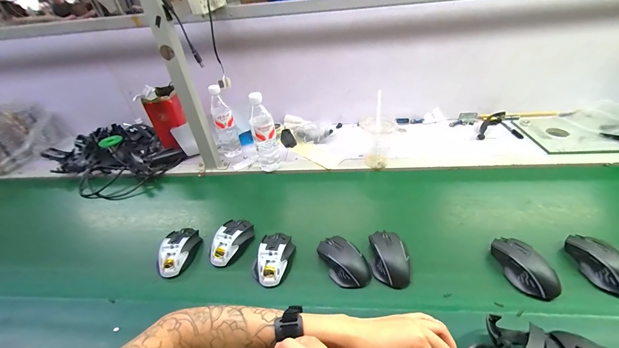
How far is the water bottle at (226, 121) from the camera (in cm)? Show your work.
Endpoints: (214, 84), (233, 157)
Real size ~ 23.9 cm
Size in pixels = sqrt((233 - 214)**2 + (157 - 84)**2) = 75 px
Focal length ~ 270 px
Distance = focal length * real size / size in pixels = 270 * 23.9 / 75 = 86.0 cm
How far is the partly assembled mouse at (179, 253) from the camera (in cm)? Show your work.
Endpoints: (188, 227), (164, 278)
Real size ~ 11.9 cm
Size in pixels = sqrt((188 - 164)**2 + (278 - 227)**2) = 56 px
Distance = focal length * real size / size in pixels = 270 * 11.9 / 56 = 57.4 cm
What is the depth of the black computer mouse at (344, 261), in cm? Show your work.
Endpoints: (331, 236), (360, 288)
Real size ~ 11.5 cm
Size in pixels = sqrt((360 - 331)**2 + (288 - 236)**2) = 60 px
Distance = focal length * real size / size in pixels = 270 * 11.5 / 60 = 51.8 cm
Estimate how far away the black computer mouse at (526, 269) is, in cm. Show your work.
Endpoints: (494, 238), (554, 298)
Real size ~ 15.2 cm
Size in pixels = sqrt((554 - 494)**2 + (298 - 238)**2) = 85 px
Distance = focal length * real size / size in pixels = 270 * 15.2 / 85 = 48.3 cm
